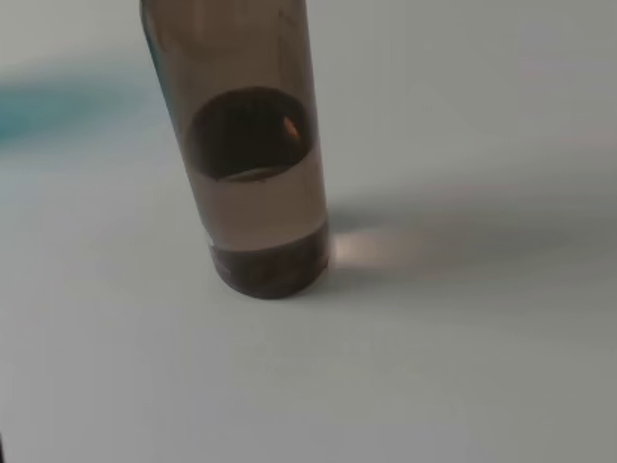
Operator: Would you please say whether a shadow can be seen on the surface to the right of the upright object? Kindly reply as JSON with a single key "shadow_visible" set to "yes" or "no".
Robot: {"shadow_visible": "yes"}
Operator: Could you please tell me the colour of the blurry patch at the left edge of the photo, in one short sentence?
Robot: The blurry patch at the left edge is teal blue.
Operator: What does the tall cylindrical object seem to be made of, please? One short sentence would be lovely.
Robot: It seems to be made of see-through glass or plastic.
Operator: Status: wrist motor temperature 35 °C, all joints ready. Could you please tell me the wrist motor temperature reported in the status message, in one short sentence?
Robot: The wrist motor temperature is reported as 35 °C.
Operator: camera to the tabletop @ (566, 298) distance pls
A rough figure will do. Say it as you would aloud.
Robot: four hundred forty-one millimetres
